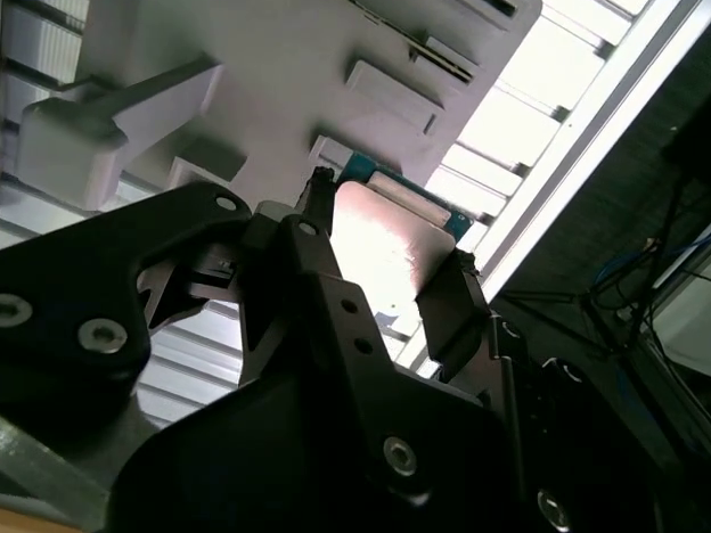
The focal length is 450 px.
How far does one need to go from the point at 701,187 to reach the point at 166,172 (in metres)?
1.307

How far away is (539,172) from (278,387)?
26.8cm

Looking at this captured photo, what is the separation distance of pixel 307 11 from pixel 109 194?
0.152 metres

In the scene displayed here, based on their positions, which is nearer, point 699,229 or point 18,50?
point 18,50

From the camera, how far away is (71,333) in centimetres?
6.1

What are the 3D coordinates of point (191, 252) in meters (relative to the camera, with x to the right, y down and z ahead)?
(-0.035, -0.003, 0.096)

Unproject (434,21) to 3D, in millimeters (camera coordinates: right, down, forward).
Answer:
(43, -133, 242)

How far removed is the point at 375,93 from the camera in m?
0.252

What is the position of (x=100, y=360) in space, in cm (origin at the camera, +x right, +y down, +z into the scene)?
(-3.4, 1.3, 6.0)

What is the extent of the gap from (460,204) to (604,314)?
3.851ft

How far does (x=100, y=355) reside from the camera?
2.38 inches

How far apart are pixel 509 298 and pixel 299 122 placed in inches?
45.32

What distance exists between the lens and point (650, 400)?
0.903 meters

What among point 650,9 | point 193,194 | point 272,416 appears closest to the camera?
point 272,416

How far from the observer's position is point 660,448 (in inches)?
66.67

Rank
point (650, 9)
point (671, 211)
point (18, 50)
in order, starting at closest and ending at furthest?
1. point (650, 9)
2. point (18, 50)
3. point (671, 211)

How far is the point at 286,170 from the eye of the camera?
29.1 centimetres

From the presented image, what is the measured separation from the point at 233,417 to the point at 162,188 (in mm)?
277

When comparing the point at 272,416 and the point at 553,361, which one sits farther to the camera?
the point at 553,361

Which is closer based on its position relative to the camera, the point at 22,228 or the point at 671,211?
the point at 22,228

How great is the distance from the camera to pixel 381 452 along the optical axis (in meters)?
0.060

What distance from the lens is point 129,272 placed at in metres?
0.075

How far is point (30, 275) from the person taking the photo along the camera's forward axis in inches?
2.59
